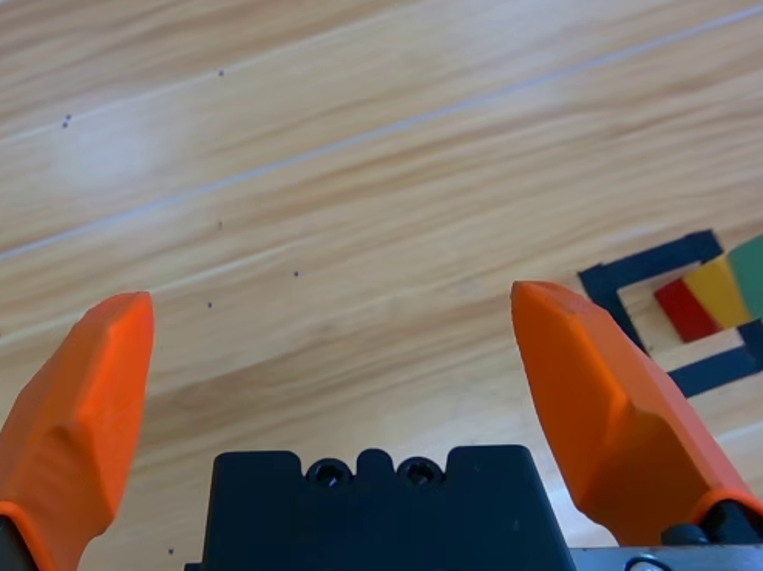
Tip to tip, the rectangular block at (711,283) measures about 4cm.
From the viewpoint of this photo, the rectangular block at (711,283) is 36cm away.
